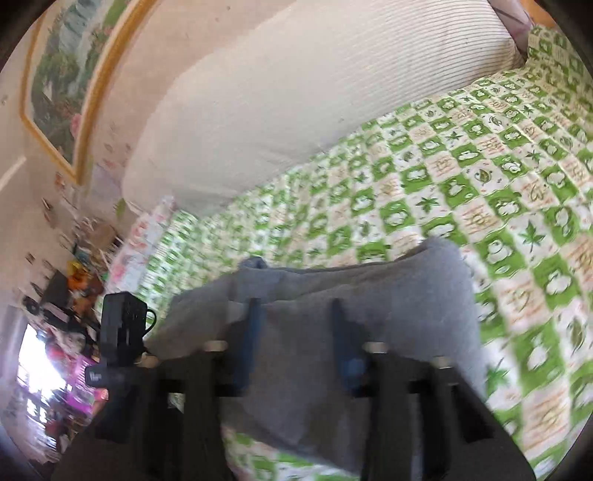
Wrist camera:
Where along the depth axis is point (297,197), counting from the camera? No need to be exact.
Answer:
roughly 0.41 m
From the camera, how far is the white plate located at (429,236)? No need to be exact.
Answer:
not in the image
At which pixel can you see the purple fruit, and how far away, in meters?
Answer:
can't see any purple fruit
